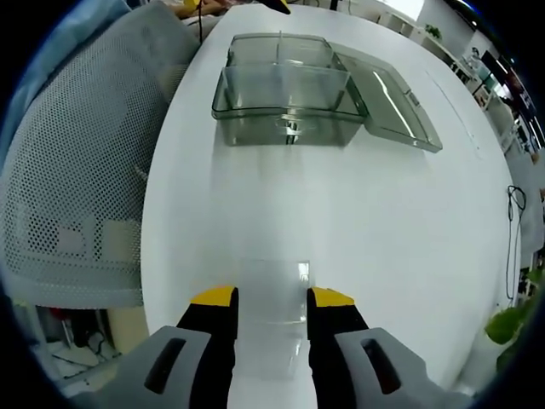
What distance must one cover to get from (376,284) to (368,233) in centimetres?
4.4

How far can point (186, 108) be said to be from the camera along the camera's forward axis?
0.164m

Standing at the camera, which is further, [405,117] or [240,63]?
[240,63]

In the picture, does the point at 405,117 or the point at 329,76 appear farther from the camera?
the point at 405,117

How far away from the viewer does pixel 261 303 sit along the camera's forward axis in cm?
11.8

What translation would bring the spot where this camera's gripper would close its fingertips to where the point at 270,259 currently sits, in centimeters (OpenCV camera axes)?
(-0.6, -2.5, 0.1)

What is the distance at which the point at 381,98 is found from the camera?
0.144 m

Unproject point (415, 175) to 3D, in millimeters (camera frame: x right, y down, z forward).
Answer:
(154, -36, 149)

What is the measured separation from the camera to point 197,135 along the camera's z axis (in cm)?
15.4

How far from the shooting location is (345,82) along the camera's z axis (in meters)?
0.124

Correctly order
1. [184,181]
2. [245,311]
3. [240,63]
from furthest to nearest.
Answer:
[240,63]
[184,181]
[245,311]

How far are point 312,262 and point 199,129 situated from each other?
0.159 meters

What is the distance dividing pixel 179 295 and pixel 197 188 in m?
0.089

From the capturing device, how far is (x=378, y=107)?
138mm

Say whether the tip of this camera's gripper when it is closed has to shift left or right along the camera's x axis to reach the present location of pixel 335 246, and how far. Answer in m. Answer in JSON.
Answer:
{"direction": "right", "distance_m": 0.044}

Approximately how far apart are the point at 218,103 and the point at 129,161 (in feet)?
0.455

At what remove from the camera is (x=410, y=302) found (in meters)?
0.115

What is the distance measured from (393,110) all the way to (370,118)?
76mm

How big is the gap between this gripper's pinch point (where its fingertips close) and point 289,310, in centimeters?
1.7

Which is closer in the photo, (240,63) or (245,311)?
(245,311)

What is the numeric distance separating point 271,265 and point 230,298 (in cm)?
4.3

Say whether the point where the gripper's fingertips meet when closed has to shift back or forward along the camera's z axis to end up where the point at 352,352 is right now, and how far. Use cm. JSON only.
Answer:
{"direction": "back", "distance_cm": 8.3}

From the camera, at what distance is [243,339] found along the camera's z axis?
0.109m

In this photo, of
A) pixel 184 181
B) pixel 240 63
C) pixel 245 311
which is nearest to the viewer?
pixel 245 311

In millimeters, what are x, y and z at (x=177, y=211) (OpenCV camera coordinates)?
(-79, 3, 134)

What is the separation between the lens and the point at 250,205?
0.137 meters

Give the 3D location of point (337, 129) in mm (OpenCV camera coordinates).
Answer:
(50, -61, 123)
